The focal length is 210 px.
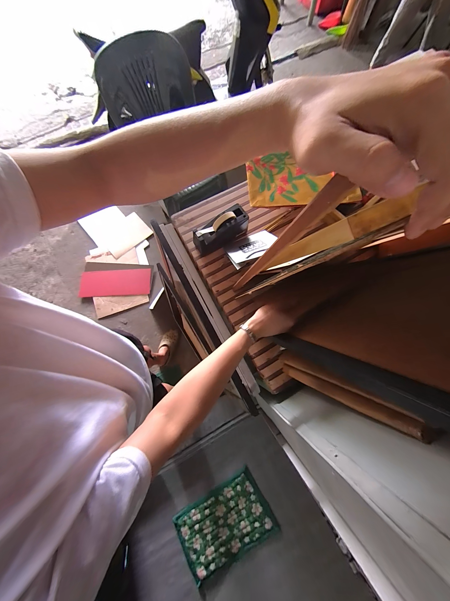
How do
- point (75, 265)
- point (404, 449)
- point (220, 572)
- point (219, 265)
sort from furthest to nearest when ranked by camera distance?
point (75, 265) → point (220, 572) → point (219, 265) → point (404, 449)

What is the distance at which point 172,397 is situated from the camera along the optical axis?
0.394m

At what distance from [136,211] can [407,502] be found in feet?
6.484

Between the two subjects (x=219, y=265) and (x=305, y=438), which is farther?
(x=219, y=265)

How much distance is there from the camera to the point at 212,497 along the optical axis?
121.6cm

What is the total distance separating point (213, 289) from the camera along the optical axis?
76.5 centimetres

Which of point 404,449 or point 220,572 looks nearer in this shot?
point 404,449

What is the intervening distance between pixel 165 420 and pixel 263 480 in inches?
49.34

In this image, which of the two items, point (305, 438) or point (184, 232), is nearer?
point (305, 438)

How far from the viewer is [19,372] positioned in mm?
218

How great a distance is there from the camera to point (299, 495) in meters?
1.173

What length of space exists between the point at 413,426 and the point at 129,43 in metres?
1.546

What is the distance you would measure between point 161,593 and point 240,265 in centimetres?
183.5

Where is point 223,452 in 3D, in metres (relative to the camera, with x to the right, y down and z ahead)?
(-0.008, 0.924, 1.292)

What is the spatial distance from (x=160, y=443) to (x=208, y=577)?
4.902 feet

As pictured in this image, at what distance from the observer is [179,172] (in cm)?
22.4

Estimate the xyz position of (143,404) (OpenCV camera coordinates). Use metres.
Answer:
(-0.194, 0.248, 0.507)

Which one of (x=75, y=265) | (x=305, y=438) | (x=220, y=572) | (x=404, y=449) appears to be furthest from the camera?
(x=75, y=265)

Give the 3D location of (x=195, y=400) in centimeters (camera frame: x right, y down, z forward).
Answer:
(-5.3, 18.1, 38.4)

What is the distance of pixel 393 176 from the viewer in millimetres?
116

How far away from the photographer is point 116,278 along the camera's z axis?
5.200 ft

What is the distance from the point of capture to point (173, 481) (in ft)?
4.031

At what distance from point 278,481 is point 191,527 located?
1.808ft
